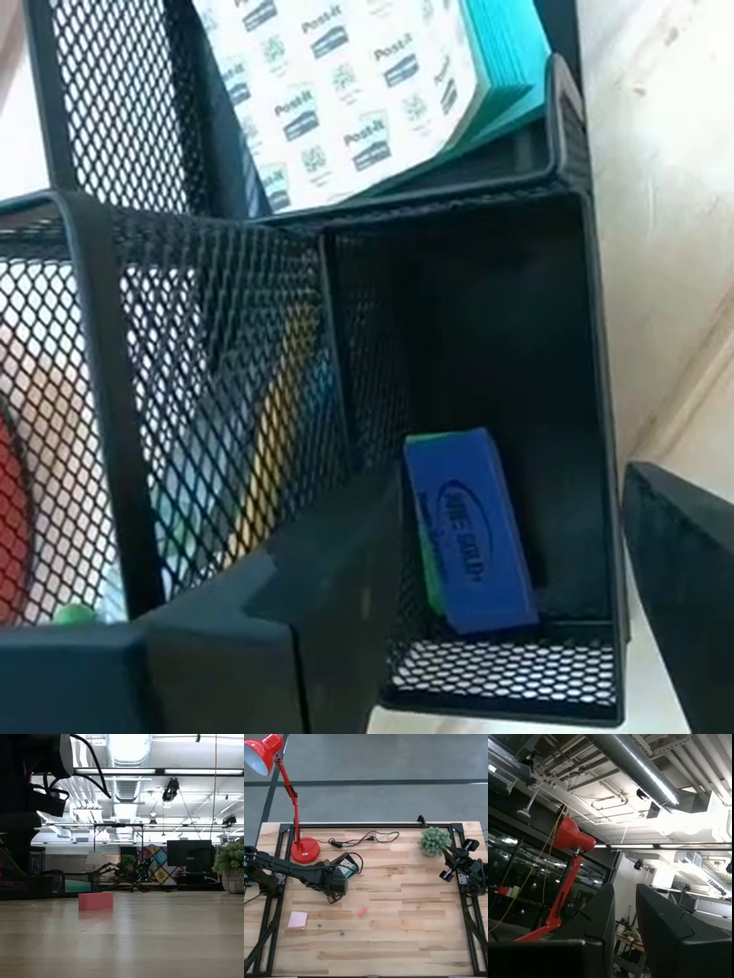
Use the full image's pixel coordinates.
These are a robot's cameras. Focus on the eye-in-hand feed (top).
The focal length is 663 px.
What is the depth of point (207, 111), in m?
0.17
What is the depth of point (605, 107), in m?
0.15
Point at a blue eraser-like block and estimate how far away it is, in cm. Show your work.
Location: (472, 533)
Edges: (452, 433), (488, 632)
Size in the image = sqrt((488 - 452)**2 + (632 - 433)**2) = 202 px
Real size ~ 5.0 cm
Depth = focal length * real size / size in the image = 663 * 5.0 / 202 = 16.4 cm
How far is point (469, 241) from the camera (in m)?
0.16
